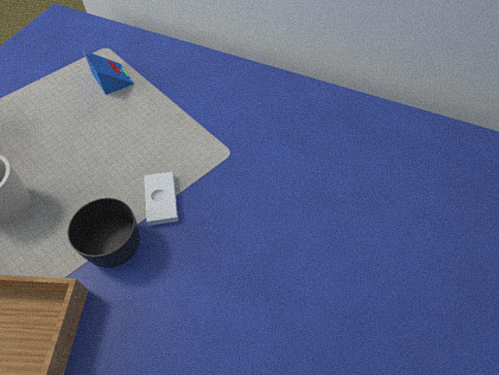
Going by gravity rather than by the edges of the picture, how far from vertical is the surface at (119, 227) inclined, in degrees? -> ~90°
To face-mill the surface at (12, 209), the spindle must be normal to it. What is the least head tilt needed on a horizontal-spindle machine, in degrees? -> ~7°
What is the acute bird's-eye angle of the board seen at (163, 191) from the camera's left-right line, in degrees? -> ~79°
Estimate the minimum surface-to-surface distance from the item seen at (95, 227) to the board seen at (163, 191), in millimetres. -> ~11 mm
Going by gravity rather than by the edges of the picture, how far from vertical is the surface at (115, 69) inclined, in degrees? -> ~47°
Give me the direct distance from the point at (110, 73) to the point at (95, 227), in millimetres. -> ~236 mm
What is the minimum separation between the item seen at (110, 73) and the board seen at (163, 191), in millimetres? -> ~168 mm
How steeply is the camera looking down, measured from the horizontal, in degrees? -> ~57°
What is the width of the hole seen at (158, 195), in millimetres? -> ~17 mm
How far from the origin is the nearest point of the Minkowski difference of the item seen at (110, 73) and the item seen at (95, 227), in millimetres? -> ~206 mm
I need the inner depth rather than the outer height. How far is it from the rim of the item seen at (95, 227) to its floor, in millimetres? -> ~36 mm
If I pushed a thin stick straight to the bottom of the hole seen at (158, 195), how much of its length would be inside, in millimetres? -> ~4 mm
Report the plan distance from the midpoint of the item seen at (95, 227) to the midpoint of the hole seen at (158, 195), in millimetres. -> ~72 mm
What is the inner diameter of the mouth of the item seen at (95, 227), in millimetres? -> ~64 mm
